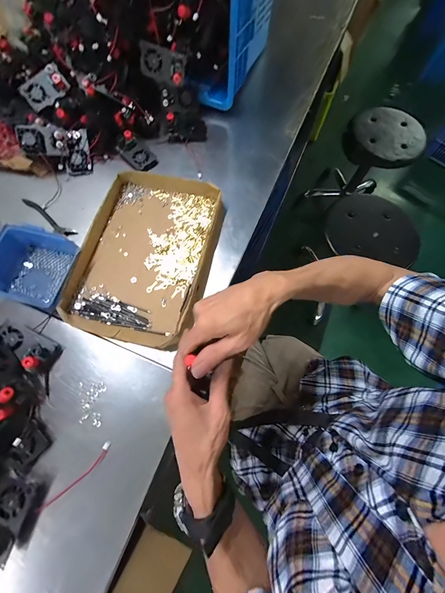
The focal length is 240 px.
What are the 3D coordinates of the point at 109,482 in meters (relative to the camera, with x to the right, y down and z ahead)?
(-0.165, 0.272, 0.355)

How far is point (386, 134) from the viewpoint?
3.287ft

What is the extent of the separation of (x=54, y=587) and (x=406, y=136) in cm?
158.5

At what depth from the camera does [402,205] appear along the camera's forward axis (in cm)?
142.6

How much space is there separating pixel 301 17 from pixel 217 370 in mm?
1558

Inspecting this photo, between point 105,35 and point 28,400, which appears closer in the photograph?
point 28,400

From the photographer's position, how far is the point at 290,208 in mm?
1499

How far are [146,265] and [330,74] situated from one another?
1499 millimetres

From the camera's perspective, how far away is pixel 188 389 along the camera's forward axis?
283 mm

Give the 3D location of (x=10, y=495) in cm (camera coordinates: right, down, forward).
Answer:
(-29.2, 27.4, 33.5)

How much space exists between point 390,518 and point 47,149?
764mm

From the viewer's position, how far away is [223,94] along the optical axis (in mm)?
581

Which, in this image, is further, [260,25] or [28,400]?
[260,25]

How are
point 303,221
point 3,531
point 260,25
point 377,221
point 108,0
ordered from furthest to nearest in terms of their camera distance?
point 303,221
point 377,221
point 260,25
point 108,0
point 3,531

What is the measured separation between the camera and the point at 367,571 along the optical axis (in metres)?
0.186

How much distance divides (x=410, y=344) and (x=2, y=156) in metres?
0.859

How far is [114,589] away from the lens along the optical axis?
650 millimetres

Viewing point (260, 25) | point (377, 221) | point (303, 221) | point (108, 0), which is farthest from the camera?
point (303, 221)

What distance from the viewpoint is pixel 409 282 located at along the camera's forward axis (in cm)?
33.4

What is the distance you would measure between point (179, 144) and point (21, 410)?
603 mm

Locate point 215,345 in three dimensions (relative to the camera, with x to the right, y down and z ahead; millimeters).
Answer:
(-8, 54, 269)

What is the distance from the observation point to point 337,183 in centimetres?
138.3

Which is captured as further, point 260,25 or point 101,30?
point 260,25
